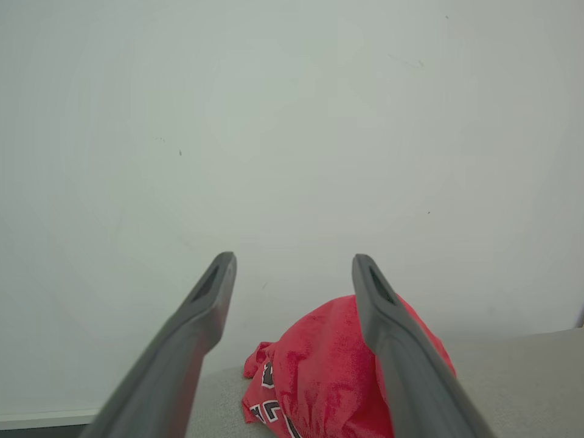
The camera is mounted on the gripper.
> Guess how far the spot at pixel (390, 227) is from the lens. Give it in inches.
26.4in.
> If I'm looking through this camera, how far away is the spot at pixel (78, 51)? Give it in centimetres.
45.7cm.
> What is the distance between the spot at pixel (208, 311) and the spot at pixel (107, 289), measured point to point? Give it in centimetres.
56.3cm.
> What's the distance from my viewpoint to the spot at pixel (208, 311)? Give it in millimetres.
83mm.
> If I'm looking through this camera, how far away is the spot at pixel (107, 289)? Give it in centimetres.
53.8cm.
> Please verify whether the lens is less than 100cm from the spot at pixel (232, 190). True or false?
True.
